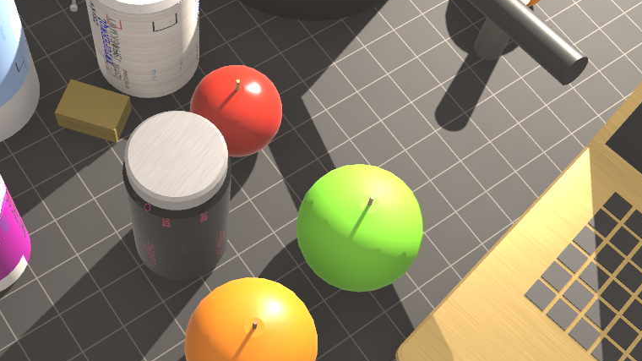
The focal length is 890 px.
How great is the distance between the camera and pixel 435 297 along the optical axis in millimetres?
605

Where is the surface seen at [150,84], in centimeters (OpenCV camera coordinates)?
(-12.0, -6.8, 62.4)

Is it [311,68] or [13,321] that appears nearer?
[13,321]

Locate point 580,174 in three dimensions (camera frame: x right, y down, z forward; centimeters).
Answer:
(18.9, -0.4, 64.6)

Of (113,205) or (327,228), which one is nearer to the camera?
(327,228)

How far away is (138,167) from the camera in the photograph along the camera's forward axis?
0.480 meters

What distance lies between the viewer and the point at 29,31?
65.8 centimetres

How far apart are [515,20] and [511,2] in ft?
0.043

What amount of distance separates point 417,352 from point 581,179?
183 mm

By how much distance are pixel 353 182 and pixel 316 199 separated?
26 millimetres

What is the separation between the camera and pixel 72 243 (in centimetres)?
59.2

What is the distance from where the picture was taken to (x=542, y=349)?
586mm

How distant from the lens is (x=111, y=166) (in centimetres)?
61.9

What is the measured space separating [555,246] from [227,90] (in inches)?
9.88

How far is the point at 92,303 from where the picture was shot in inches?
22.68

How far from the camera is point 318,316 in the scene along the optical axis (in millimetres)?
590
